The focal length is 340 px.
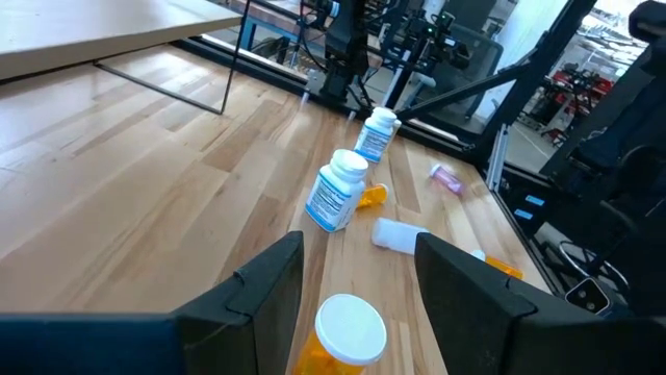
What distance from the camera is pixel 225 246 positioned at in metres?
0.308

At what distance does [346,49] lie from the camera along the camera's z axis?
2.197ft

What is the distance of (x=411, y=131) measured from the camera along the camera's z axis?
761 millimetres

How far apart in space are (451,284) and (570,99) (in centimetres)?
482.9

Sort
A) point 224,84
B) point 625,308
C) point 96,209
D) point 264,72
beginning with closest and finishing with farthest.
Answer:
point 96,209, point 625,308, point 224,84, point 264,72

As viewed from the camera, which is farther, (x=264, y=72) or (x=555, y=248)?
(x=555, y=248)

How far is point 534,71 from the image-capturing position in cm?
67.0

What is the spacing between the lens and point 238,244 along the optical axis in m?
0.316

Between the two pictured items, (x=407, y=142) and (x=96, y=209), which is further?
(x=407, y=142)

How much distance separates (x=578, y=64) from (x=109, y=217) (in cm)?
495.3

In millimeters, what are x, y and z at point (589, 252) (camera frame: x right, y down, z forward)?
(1919, 469, 2516)

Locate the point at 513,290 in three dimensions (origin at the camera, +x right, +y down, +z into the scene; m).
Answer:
(0.036, 0.020, 0.068)

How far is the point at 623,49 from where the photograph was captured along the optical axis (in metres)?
3.629

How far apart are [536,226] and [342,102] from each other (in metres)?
0.573

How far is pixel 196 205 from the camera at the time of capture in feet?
1.109

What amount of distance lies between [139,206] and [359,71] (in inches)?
21.17

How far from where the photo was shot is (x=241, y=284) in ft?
0.227

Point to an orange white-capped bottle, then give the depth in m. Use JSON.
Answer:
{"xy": [346, 332], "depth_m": 0.199}
